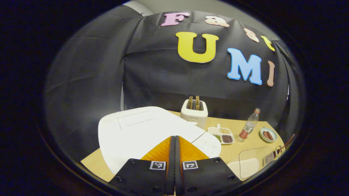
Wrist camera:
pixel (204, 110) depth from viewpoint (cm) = 44.0
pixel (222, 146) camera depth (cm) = 34.7
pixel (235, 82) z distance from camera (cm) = 55.6
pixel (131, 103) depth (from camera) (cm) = 84.7
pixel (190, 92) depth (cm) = 67.7
